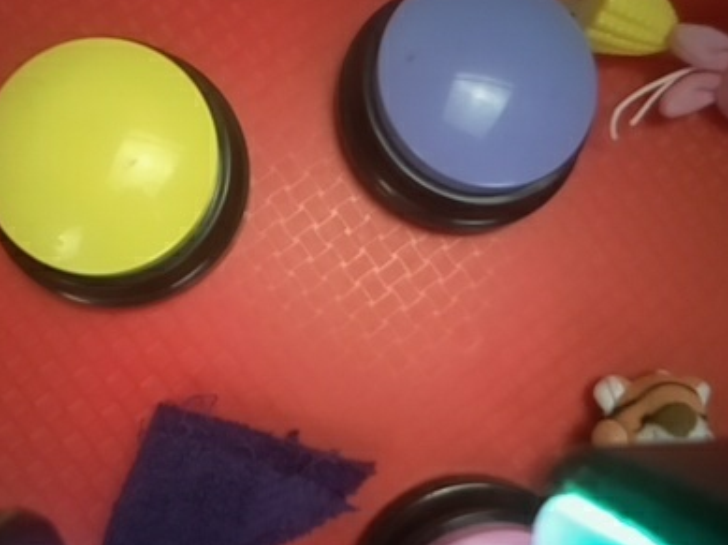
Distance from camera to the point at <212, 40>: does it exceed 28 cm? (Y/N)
N

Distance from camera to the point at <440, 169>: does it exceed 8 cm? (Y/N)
Y

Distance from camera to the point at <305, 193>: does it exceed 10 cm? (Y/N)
Y

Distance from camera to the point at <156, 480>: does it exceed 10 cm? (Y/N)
Y

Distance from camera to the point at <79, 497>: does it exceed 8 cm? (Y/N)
Y

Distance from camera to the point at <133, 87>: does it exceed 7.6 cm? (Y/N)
Y

